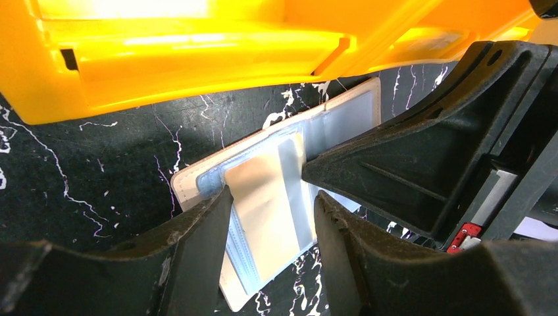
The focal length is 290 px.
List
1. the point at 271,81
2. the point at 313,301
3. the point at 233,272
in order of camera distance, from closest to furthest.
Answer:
the point at 271,81 < the point at 233,272 < the point at 313,301

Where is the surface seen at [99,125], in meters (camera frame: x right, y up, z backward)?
(-0.068, 0.014, -0.111)

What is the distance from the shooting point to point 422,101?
16.4 cm

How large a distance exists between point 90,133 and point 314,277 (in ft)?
0.680

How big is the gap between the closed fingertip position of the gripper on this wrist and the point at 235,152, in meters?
0.029

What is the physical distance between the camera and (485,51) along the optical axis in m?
0.138

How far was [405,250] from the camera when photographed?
7.1 centimetres

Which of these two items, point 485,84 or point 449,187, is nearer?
point 485,84

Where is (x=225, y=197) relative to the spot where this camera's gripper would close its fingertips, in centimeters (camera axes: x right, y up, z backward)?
(-2.1, 0.0, 1.2)

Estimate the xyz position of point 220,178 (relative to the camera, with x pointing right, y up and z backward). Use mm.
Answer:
(-28, -9, -151)

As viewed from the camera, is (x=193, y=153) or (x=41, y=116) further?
(x=193, y=153)

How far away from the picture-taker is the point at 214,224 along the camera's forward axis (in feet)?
0.368

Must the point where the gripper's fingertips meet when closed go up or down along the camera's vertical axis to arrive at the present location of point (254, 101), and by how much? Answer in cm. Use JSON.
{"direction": "up", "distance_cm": 4.9}

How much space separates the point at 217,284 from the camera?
12.0 cm

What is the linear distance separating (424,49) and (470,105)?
47 millimetres

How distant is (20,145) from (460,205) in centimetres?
18.7

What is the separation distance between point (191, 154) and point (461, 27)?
6.88 inches

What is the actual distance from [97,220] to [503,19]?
238 mm

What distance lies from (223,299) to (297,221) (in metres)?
0.071

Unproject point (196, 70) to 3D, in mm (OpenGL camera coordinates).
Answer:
(-23, 27, -84)

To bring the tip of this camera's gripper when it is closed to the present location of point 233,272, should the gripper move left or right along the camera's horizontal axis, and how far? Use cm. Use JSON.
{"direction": "left", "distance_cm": 2.2}

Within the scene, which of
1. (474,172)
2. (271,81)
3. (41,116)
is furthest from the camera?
(474,172)

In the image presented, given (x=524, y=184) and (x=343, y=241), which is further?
(x=524, y=184)

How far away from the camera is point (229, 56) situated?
8.6 centimetres

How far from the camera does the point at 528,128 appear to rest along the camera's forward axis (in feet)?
0.418

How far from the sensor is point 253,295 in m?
0.193

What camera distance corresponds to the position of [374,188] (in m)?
0.168
